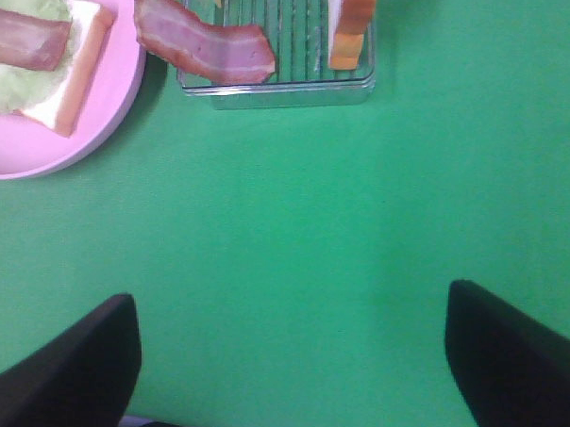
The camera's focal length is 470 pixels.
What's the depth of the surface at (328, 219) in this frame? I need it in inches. 13.2 inches, roughly.
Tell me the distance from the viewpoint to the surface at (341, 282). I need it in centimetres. Depth: 32.6 centimetres.
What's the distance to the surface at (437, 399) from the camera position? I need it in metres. 0.304 metres from the camera.
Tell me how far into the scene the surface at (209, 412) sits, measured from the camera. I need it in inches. Depth: 12.9 inches.
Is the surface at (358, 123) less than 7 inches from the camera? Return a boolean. False
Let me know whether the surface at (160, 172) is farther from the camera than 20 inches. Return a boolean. False
